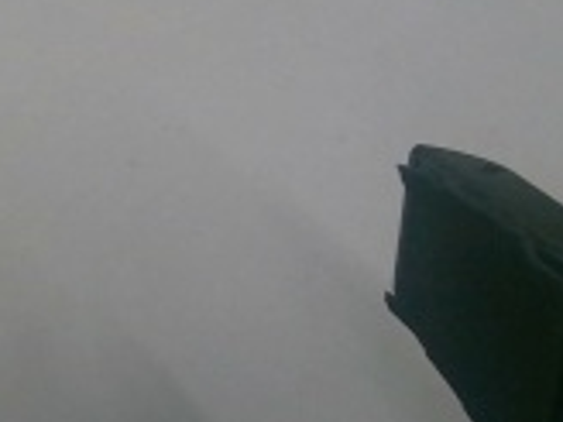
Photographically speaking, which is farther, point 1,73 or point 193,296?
point 1,73

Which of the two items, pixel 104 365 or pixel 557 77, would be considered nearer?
pixel 104 365

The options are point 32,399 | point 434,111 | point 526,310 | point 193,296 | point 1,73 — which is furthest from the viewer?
point 434,111

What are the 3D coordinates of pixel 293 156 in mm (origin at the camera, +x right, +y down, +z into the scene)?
(2, -13, 179)

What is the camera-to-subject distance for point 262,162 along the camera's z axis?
6.92 inches

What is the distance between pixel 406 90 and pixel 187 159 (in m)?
0.06

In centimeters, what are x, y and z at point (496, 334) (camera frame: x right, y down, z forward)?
(2.2, 1.3, 8.8)

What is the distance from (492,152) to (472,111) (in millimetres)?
13

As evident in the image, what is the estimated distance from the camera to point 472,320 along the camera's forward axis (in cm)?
9.2

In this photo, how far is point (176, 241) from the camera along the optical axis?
15.9 centimetres

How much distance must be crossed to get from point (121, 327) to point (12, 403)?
25 millimetres

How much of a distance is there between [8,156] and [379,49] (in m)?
0.10

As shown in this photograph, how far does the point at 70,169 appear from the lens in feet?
0.53

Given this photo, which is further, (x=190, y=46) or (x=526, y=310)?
(x=190, y=46)

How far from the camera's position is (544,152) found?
197mm

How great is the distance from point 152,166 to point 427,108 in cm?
7.3

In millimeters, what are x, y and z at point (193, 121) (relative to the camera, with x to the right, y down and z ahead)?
(-21, -21, 178)

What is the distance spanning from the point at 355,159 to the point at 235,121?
0.096 feet

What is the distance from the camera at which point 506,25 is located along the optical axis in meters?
0.22

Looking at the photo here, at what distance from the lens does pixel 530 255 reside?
0.268 ft

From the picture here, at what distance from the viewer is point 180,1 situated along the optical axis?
0.663 feet

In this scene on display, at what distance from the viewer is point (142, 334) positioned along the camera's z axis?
0.14 metres

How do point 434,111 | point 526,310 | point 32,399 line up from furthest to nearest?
point 434,111, point 32,399, point 526,310
